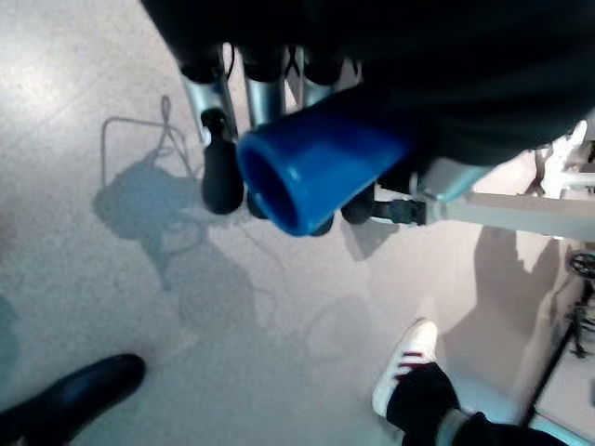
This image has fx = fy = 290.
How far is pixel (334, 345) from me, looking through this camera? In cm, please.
65.4 centimetres
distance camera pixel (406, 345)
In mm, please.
743 millimetres
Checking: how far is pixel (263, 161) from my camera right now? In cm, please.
8.7 centimetres
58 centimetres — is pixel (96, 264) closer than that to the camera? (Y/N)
Y
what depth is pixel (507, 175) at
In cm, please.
89.7 centimetres
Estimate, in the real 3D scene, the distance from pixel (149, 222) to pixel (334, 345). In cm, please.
46.0 centimetres
